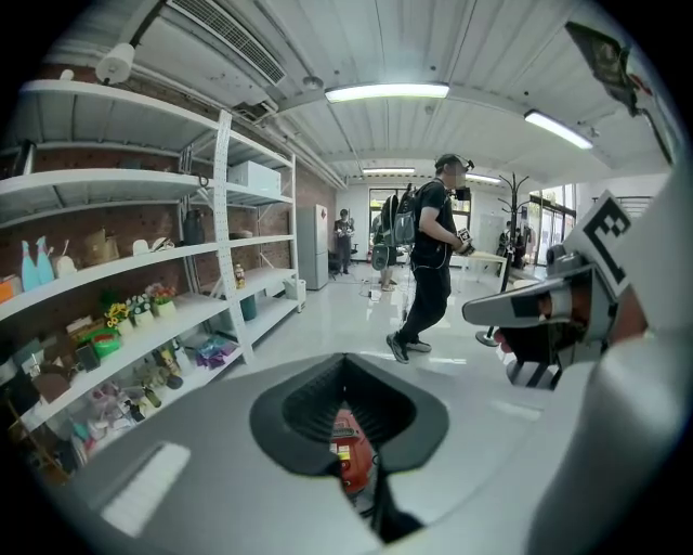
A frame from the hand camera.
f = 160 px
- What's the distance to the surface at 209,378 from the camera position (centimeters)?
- around 75 cm
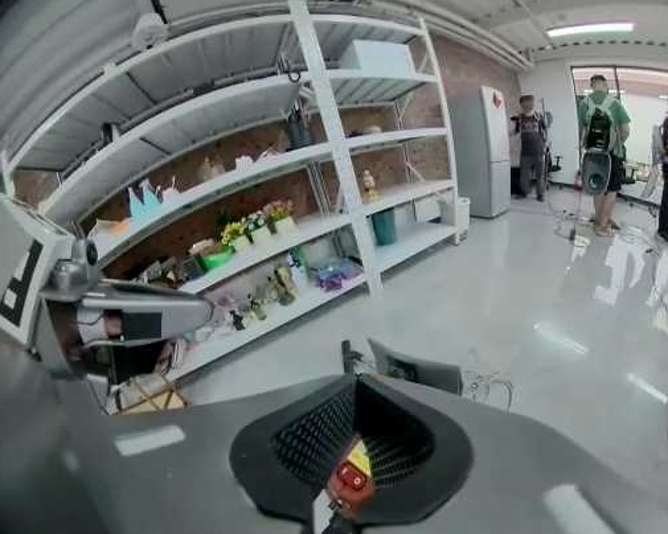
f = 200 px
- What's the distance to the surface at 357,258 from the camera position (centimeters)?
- around 153 cm
